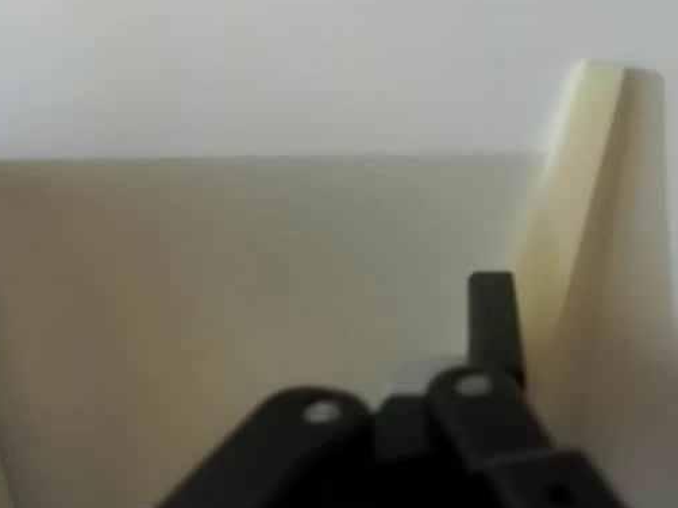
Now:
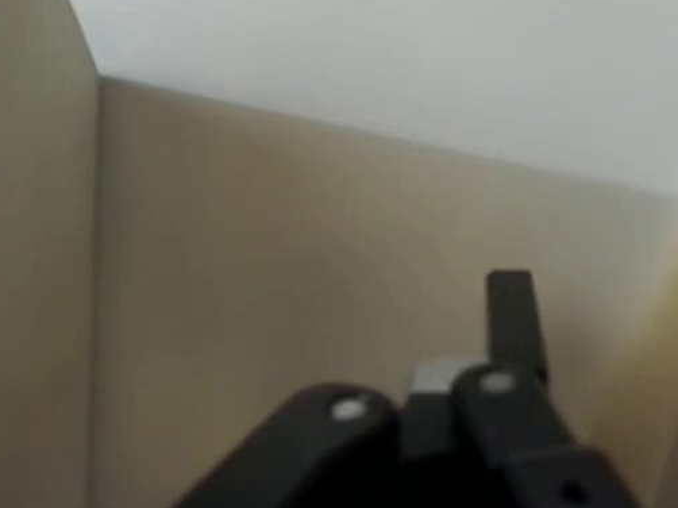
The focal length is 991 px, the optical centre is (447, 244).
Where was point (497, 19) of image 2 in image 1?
[314, 32]
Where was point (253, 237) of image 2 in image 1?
[119, 293]
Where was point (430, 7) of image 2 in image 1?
[248, 34]
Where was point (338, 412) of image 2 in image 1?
on the gripper
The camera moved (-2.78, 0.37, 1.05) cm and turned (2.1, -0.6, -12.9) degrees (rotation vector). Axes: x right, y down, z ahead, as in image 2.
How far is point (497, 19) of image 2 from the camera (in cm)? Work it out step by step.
In image 1: (314, 32)
Lens distortion: small
Corrected for the turn = (314, 32) rotated by (-2.1, 0.6, 12.9) degrees = (372, 47)
Parallax in x = 372 - 497 = -125 px
Pixels from centre = 372 - 447 = -75 px
Depth = (focal length * move right - pixels from centre * move ahead) / parallax = (991 * (-2.78) - (-75) * 1.05) / (-125) = (-2754.98 - (-78.75)) / (-125) = -2676.23 / (-125) = 21.4 cm
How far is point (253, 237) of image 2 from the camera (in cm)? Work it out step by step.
In image 1: (119, 293)
Lens distortion: small
Corrected for the turn = (119, 293) rotated by (-2.1, 0.6, 12.9) degrees = (123, 256)
Parallax in x = 123 - 253 = -130 px
Pixels from centre = 123 - 447 = -324 px
Depth = (focal length * move right - pixels from centre * move ahead) / parallax = (991 * (-2.78) - (-324) * 1.05) / (-130) = (-2754.98 - (-340.2)) / (-130) = -2414.78 / (-130) = 18.6 cm
